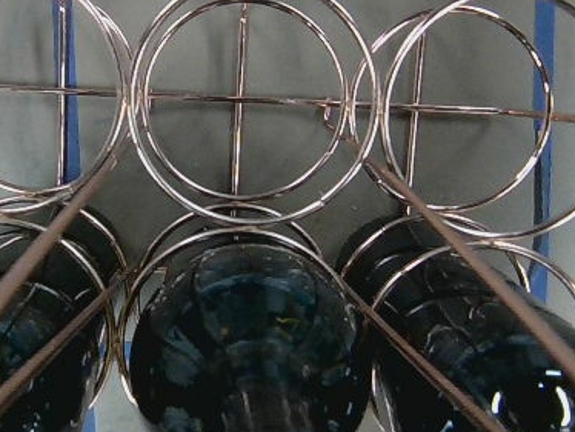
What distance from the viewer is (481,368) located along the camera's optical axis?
0.687 feet

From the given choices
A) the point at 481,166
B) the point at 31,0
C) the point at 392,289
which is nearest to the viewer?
the point at 392,289

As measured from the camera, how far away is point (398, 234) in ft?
1.069

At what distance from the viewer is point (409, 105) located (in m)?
0.356

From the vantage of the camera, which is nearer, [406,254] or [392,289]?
[392,289]

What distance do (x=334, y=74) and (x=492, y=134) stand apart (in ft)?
0.281

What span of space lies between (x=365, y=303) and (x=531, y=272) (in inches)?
5.65

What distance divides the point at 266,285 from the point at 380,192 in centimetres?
16.9

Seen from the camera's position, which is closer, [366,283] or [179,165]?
[366,283]

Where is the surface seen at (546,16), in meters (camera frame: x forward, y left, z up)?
(0.361, -0.128, 0.099)

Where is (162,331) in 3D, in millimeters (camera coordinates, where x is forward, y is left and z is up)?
(207, 37, -34)

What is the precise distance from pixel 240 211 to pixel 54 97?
109 millimetres

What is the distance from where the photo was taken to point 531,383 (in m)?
0.202

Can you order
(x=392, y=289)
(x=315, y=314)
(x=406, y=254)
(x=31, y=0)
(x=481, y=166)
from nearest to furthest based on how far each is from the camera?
(x=315, y=314) < (x=392, y=289) < (x=406, y=254) < (x=31, y=0) < (x=481, y=166)

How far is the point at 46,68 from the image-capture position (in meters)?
0.339

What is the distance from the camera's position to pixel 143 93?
32.7 centimetres

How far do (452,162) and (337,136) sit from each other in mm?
87

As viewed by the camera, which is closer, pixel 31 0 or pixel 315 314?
pixel 315 314

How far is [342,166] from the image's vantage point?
14.21 inches

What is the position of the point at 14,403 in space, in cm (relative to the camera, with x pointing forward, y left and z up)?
(18.1, 7.1, -4.9)

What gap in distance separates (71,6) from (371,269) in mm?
190

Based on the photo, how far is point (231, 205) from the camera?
350 mm

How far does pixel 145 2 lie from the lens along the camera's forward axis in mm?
338
